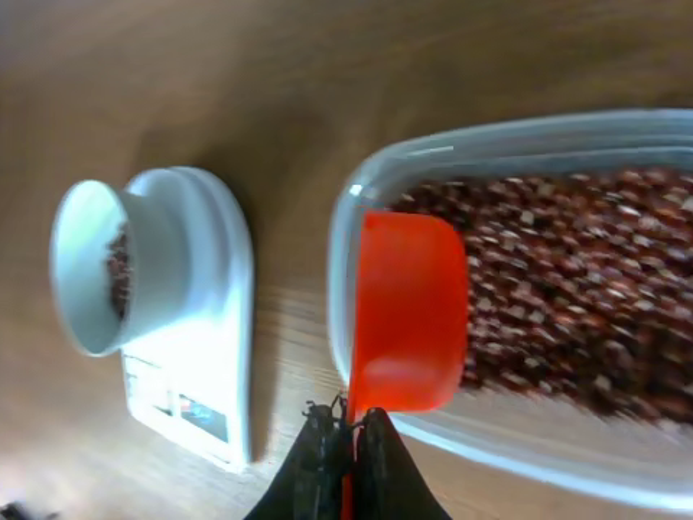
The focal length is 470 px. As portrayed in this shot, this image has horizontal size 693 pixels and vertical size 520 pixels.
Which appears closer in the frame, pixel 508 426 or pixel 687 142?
pixel 687 142

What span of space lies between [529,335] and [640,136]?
8.5cm

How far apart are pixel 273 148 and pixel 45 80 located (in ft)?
1.41

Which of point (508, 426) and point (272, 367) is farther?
point (272, 367)

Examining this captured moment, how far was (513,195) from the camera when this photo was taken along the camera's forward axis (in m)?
0.18

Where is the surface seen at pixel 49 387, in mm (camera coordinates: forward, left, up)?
(587, 369, -159)

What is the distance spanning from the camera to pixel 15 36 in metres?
0.64

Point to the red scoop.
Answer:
[403, 312]

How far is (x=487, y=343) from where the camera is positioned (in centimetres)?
19.2

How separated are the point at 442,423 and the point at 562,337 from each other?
58mm

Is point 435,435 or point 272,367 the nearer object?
point 435,435

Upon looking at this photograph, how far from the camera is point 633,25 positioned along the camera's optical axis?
0.20 metres

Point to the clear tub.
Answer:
[550,133]

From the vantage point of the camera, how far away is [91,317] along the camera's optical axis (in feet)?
1.17

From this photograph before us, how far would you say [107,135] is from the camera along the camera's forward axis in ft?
1.59

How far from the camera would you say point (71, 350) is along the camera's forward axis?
54.7 cm

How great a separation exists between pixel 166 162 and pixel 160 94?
0.206ft

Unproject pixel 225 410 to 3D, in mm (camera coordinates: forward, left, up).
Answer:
(339, 87, -109)

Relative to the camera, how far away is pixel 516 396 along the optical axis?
18.9 cm

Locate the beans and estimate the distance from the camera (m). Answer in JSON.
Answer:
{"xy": [608, 289], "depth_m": 0.171}
